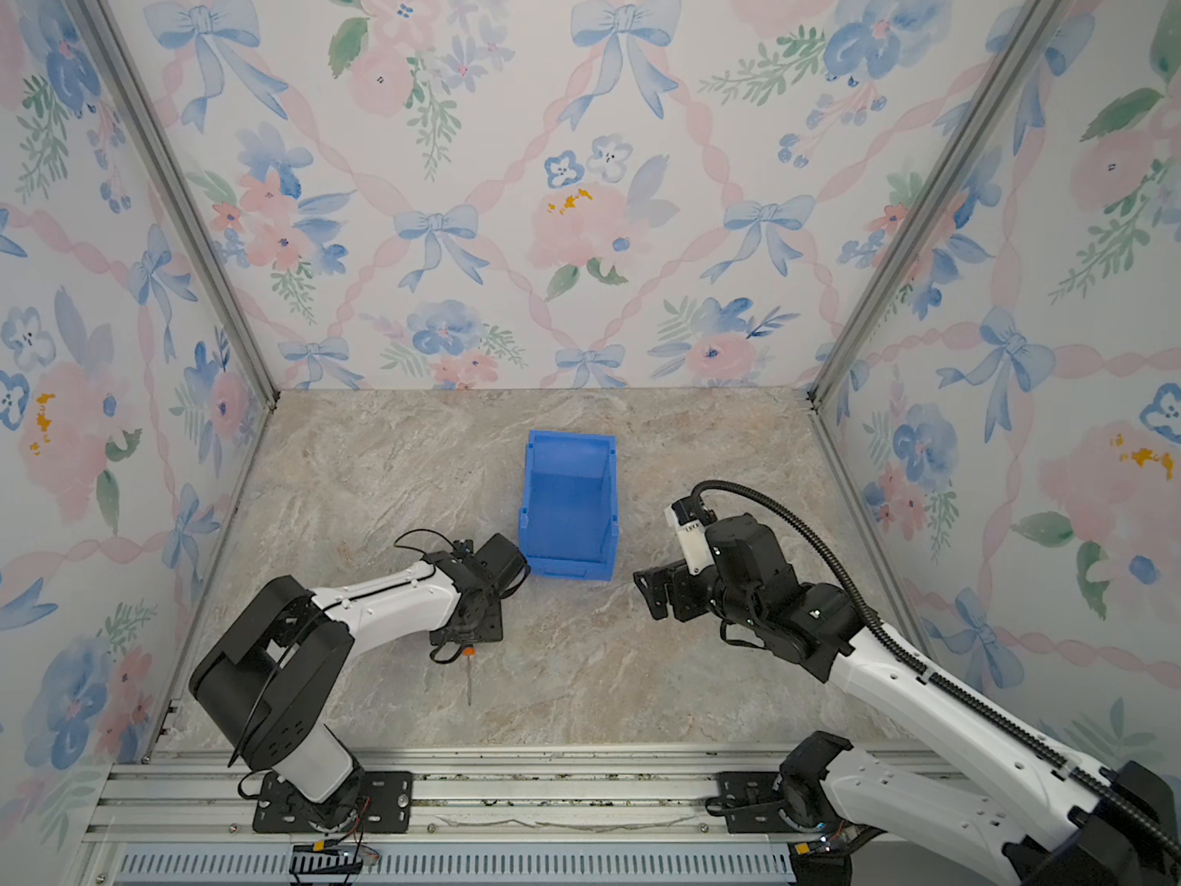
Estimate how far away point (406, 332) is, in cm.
114.4
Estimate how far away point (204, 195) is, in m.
0.92
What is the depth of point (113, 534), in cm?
77.1
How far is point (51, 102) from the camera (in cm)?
67.5
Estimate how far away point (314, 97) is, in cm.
83.0
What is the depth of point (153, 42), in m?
0.77
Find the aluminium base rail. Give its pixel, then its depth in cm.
(459, 795), 77.5 cm
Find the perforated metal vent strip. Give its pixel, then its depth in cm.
(250, 866), 71.5 cm
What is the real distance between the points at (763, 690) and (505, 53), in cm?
97.6
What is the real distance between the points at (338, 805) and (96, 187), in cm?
83.6
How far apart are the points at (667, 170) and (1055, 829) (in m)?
0.88
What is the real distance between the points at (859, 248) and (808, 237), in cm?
9.7
